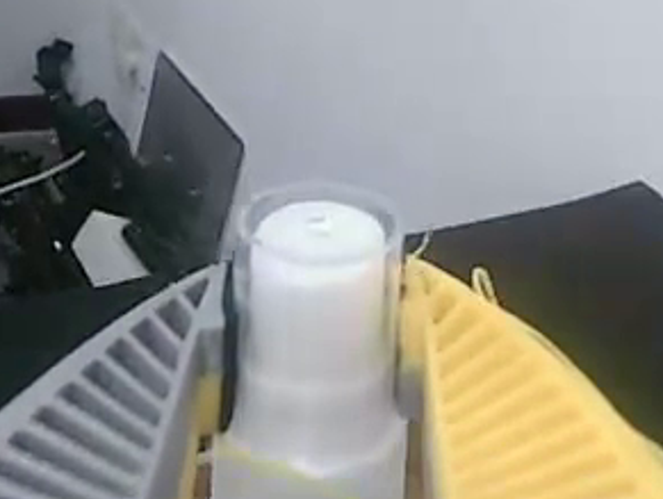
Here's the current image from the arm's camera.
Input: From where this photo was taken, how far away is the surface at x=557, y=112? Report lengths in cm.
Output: 68.6 cm
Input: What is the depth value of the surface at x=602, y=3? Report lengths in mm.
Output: 634 mm
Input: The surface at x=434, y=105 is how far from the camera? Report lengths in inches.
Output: 31.1 in
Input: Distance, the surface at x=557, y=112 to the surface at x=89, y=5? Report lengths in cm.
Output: 80.7 cm
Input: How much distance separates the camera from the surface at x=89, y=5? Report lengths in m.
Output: 1.311 m
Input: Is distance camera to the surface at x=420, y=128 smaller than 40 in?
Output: yes
